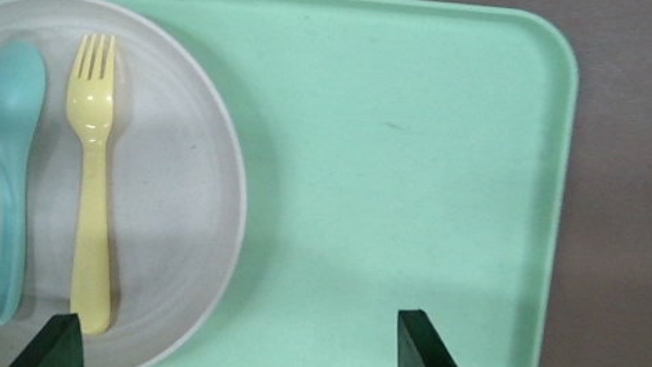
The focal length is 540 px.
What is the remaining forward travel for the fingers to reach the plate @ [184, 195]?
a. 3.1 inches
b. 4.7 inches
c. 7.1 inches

b

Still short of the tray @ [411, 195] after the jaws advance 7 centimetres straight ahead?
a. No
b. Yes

b

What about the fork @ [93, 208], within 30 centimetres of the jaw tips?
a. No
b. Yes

b

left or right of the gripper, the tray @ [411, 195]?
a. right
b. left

a

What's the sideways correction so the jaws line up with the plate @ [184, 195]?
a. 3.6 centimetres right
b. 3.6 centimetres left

b

